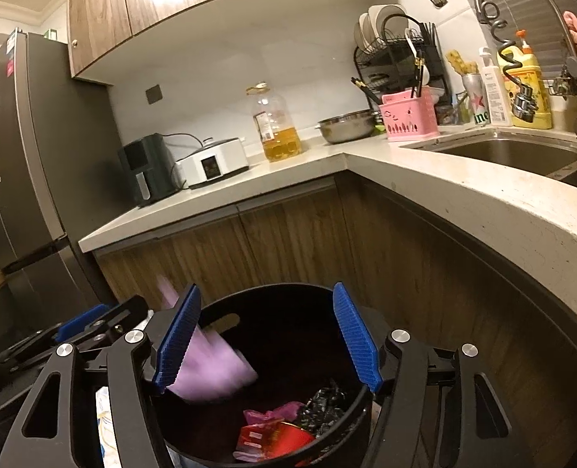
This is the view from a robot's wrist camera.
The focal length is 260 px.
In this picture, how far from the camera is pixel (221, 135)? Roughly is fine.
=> 114 cm
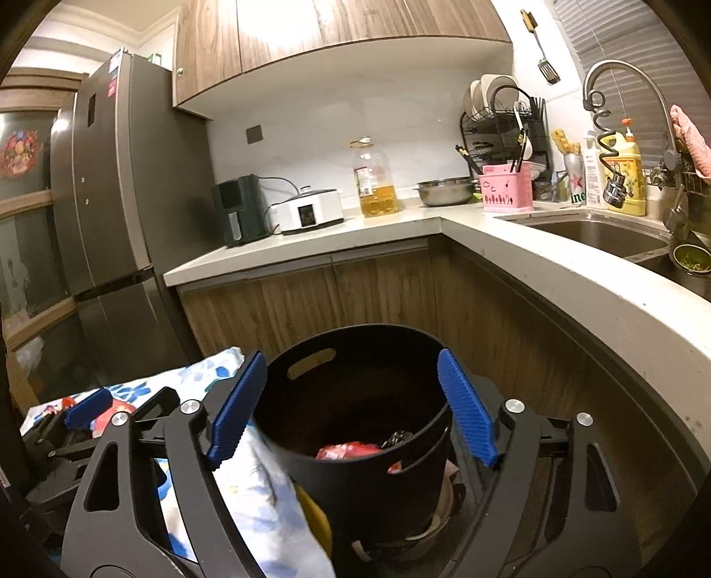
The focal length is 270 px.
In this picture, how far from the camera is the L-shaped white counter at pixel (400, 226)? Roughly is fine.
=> 74 cm
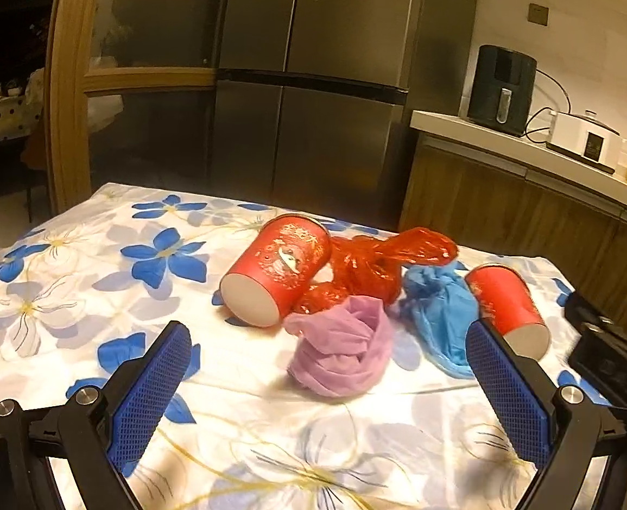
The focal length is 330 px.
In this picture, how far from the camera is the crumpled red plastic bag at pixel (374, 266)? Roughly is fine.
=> 25 cm
